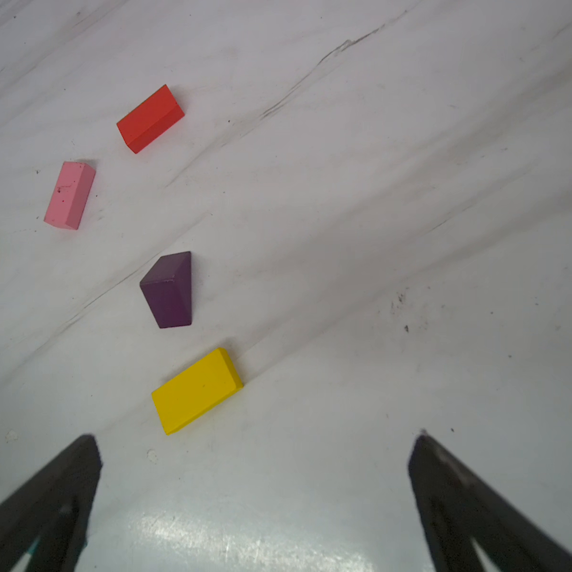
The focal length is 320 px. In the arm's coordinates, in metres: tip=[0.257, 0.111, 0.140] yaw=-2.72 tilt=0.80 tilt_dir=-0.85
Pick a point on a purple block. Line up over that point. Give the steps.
Purple block: at (166, 280)
Going straight down, the gripper lands at: (305, 406)
Gap right in the image ≈ -0.094 m
Gap up in the image ≈ 0.082 m
Image right, in the arm's axes = (cos(yaw), sin(yaw)) = (cos(-2.72), sin(-2.72)) = (-0.912, -0.409)
Image up, in the arm's axes = (-sin(yaw), cos(yaw)) = (0.409, -0.912)
Move = gap right · image right + gap up · image up = -0.094 · (-0.912, -0.409) + 0.082 · (0.409, -0.912) = (0.119, -0.036) m
Target = tip + move = (0.257, 0.111) + (0.119, -0.036) = (0.376, 0.075) m
Length of the move = √(0.119² + (-0.036)²) = 0.124 m
Already lined up (within 0.02 m)? 0.124 ≥ 0.02, so no
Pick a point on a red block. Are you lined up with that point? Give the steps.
Red block: at (157, 114)
Going straight down, the gripper lands at: (305, 406)
Gap right in the image ≈ -0.123 m
Gap up in the image ≈ 0.236 m
Image right, in the arm's axes = (cos(yaw), sin(yaw)) = (cos(-2.72), sin(-2.72)) = (-0.912, -0.409)
Image up, in the arm's axes = (-sin(yaw), cos(yaw)) = (0.409, -0.912)
Move = gap right · image right + gap up · image up = -0.123 · (-0.912, -0.409) + 0.236 · (0.409, -0.912) = (0.209, -0.165) m
Target = tip + move = (0.257, 0.111) + (0.209, -0.165) = (0.466, -0.054) m
Length of the move = √(0.209² + (-0.165)²) = 0.266 m
Lined up (within 0.02 m)? 0.266 ≥ 0.02, so no
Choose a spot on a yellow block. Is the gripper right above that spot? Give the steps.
Yellow block: at (208, 382)
Going straight down, the gripper lands at: (305, 406)
Gap right in the image ≈ -0.065 m
Gap up in the image ≈ 0.015 m
Image right, in the arm's axes = (cos(yaw), sin(yaw)) = (cos(-2.72), sin(-2.72)) = (-0.912, -0.409)
Image up, in the arm's axes = (-sin(yaw), cos(yaw)) = (0.409, -0.912)
Move = gap right · image right + gap up · image up = -0.065 · (-0.912, -0.409) + 0.015 · (0.409, -0.912) = (0.065, 0.013) m
Target = tip + move = (0.257, 0.111) + (0.065, 0.013) = (0.322, 0.124) m
Length of the move = √(0.065² + 0.013²) = 0.066 m
Lined up (within 0.02 m)? 0.066 ≥ 0.02, so no
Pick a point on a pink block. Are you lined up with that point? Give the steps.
Pink block: at (77, 175)
Going straight down, the gripper lands at: (305, 406)
Gap right in the image ≈ -0.204 m
Gap up in the image ≈ 0.189 m
Image right, in the arm's axes = (cos(yaw), sin(yaw)) = (cos(-2.72), sin(-2.72)) = (-0.912, -0.409)
Image up, in the arm's axes = (-sin(yaw), cos(yaw)) = (0.409, -0.912)
Move = gap right · image right + gap up · image up = -0.204 · (-0.912, -0.409) + 0.189 · (0.409, -0.912) = (0.263, -0.089) m
Target = tip + move = (0.257, 0.111) + (0.263, -0.089) = (0.520, 0.022) m
Length of the move = √(0.263² + (-0.089)²) = 0.278 m
Lined up (within 0.02 m)? 0.278 ≥ 0.02, so no
